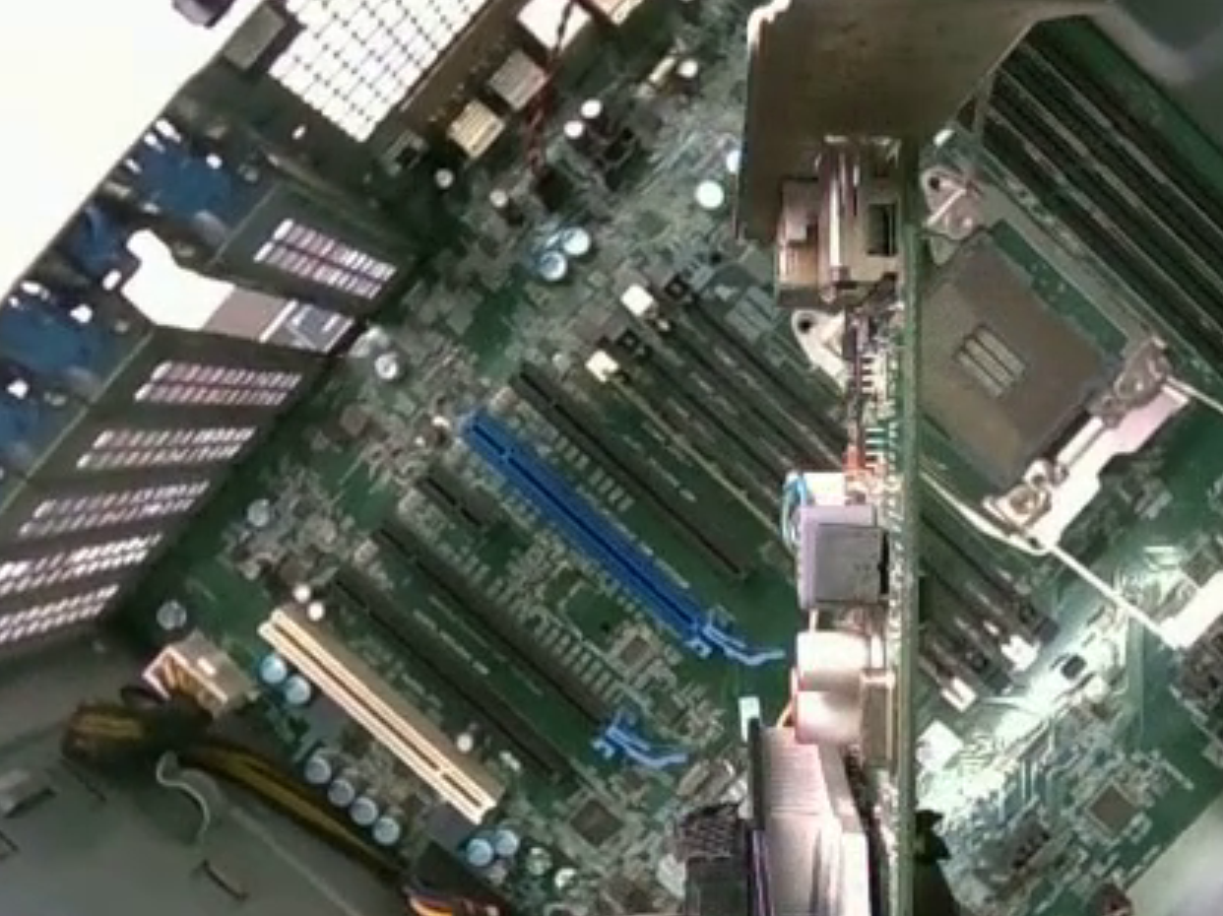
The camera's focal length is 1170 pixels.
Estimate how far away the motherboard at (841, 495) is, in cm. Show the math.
Physical span ≈ 30.5 cm
Opposite edges: (486, 885), (1183, 121)
Span in pixels = √((1183 - 486)² + (885 - 121)²) = 1034 px
Distance from the camera = focal length × physical span / span in pixels = 1170 × 30.5 / 1034 = 34.5 cm
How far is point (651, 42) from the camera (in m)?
0.336
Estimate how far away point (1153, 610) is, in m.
0.348
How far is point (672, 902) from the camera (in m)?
0.353
